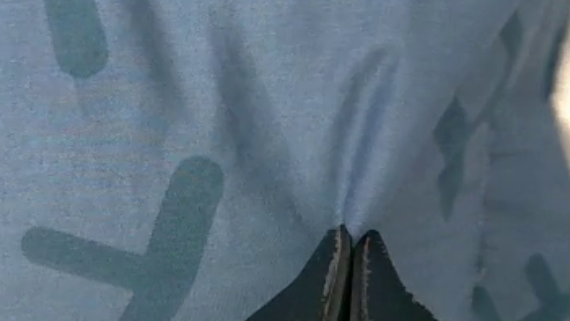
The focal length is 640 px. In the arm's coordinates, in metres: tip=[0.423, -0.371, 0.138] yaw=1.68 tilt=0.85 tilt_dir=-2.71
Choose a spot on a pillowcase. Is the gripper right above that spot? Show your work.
Pillowcase: pixel (191, 62)
Where the gripper would land: (426, 208)
Error right in the image ≈ -0.078 m
Error up in the image ≈ 0.045 m
Image right, in the arm's axes = (cos(yaw), sin(yaw)) = (cos(1.68), sin(1.68)) = (-0.109, 0.994)
Image up, in the arm's axes = (-sin(yaw), cos(yaw)) = (-0.994, -0.109)
Move = error right × image right + error up × image up = -0.078 × (-0.109, 0.994) + 0.045 × (-0.994, -0.109) = (-0.036, -0.082) m
Target = tip + move = (0.423, -0.371) + (-0.036, -0.082) = (0.387, -0.453) m
Length of the move = √((-0.036)² + (-0.082)²) = 0.090 m
Lined up (within 0.02 m)? 0.090 ≥ 0.02, so no
